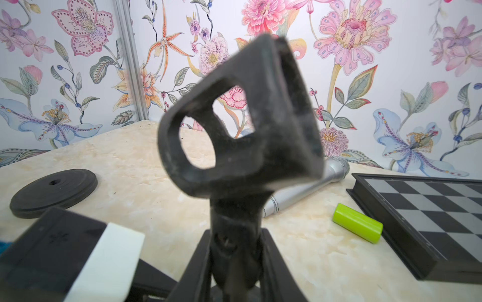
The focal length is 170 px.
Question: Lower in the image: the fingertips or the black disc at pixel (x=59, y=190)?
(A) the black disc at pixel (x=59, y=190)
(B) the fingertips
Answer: (B) the fingertips

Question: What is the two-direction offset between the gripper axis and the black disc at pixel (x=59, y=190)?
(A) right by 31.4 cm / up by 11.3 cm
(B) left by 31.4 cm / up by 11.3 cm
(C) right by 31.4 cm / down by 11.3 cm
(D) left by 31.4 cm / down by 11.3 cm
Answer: (D) left by 31.4 cm / down by 11.3 cm

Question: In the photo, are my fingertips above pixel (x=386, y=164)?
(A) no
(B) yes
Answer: (A) no

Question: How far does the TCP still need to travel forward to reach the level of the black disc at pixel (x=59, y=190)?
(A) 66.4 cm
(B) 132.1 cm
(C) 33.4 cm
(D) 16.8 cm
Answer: (D) 16.8 cm

